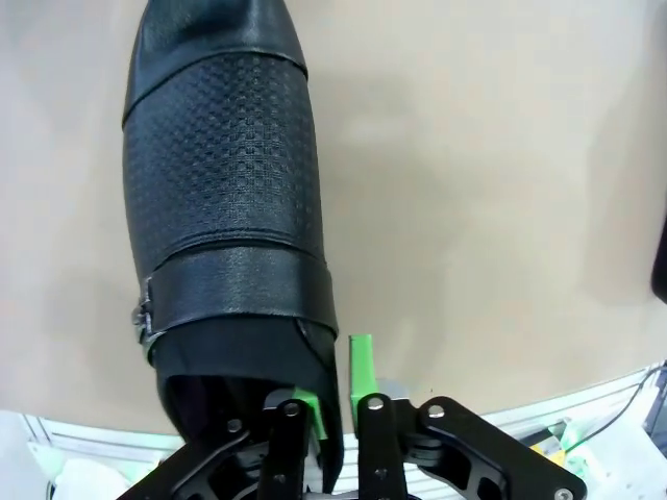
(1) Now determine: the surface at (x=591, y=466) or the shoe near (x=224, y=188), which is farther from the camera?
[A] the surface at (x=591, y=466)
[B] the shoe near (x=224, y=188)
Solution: A
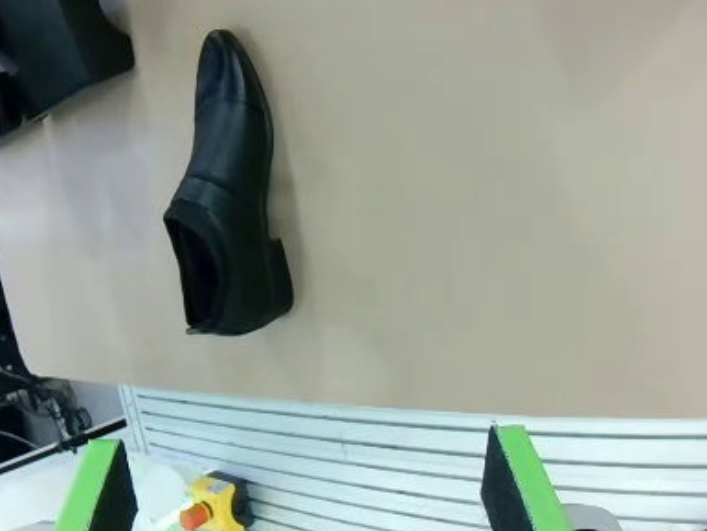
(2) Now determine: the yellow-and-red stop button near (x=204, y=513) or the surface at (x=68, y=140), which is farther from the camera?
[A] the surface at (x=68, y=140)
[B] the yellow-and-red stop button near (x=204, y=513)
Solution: B
